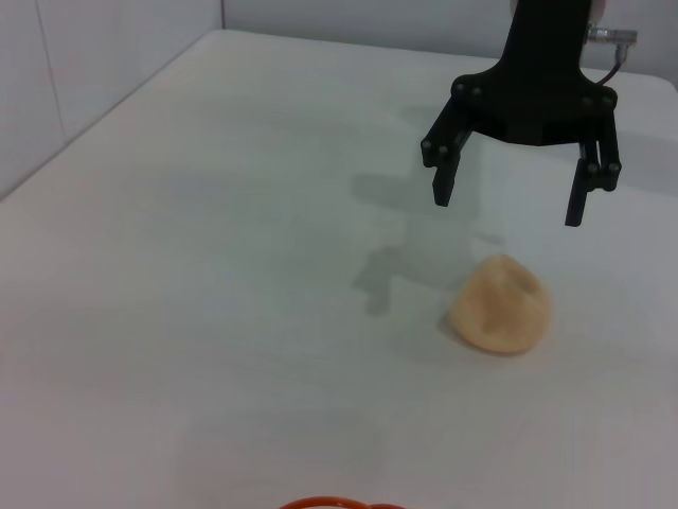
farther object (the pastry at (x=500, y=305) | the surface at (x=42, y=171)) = The surface at (x=42, y=171)
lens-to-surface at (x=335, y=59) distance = 79.2 centimeters
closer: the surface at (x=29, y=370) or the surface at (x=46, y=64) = The surface at (x=29, y=370)
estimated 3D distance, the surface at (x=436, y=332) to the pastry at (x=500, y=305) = 4.2 centimeters
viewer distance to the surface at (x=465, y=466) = 32.9 centimeters
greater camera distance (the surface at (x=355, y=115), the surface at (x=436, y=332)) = The surface at (x=355, y=115)
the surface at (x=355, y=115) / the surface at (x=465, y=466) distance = 42.2 centimeters
